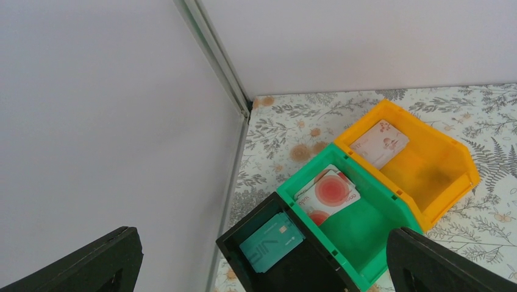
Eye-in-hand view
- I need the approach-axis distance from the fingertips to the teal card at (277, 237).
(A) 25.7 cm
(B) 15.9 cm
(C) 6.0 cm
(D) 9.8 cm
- (A)
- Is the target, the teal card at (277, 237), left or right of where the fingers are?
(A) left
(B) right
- (B)
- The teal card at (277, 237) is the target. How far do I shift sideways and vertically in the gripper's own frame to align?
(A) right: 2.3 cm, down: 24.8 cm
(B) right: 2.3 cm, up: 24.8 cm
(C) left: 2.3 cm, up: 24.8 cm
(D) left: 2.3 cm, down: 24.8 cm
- (A)
